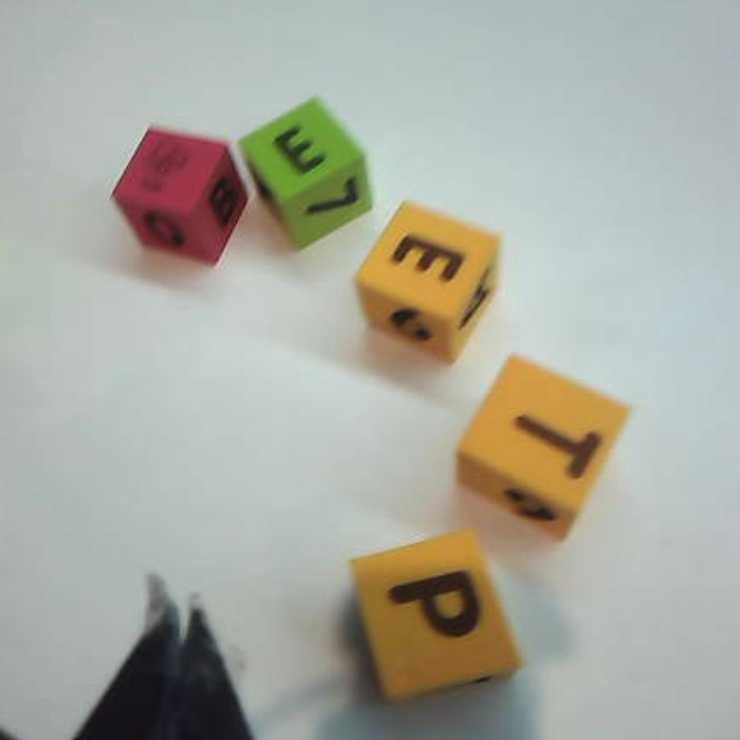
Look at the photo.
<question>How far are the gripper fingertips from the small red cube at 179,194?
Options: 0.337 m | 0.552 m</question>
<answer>0.337 m</answer>
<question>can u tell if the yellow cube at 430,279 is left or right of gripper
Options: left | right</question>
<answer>right</answer>
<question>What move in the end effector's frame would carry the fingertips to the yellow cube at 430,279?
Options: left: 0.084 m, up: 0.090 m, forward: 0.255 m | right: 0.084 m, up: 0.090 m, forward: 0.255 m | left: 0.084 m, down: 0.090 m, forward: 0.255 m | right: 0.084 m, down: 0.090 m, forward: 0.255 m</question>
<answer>right: 0.084 m, down: 0.090 m, forward: 0.255 m</answer>
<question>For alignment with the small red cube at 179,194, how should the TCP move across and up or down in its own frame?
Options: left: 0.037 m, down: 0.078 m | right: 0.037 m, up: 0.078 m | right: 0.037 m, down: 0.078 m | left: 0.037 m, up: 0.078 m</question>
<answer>left: 0.037 m, down: 0.078 m</answer>
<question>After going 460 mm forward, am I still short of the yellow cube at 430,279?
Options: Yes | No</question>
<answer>No</answer>
